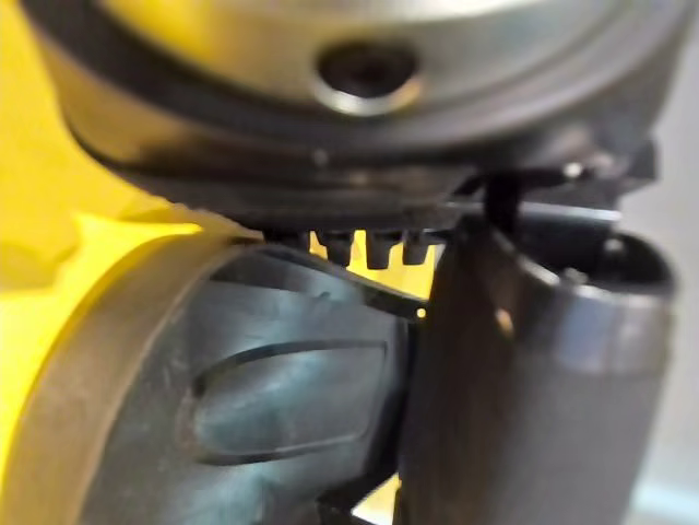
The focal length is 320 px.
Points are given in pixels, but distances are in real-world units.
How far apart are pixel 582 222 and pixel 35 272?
126 mm

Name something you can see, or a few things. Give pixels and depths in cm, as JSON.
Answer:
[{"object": "housing", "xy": [218, 393], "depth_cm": 11.5}]

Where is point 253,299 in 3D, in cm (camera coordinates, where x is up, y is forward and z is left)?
(-0.7, 11.8, 3.9)

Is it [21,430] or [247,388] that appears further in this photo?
[247,388]

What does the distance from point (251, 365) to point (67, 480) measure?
0.059 m

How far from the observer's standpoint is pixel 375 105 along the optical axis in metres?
0.045

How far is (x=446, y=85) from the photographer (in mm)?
43

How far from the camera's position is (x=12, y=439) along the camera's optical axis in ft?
0.255

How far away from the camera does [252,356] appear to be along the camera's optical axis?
4.89 inches

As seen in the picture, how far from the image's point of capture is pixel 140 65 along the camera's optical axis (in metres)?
0.042

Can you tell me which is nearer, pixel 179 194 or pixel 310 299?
pixel 179 194

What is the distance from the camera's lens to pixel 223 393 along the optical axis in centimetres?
11.6

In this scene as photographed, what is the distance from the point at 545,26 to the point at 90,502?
12.5 centimetres

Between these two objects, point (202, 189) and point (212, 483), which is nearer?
point (202, 189)

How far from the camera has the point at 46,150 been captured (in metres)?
0.086

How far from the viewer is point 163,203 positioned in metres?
0.104

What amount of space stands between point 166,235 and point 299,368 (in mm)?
78

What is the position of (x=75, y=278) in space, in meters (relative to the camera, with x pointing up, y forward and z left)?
(0.000, 0.093, 0.081)
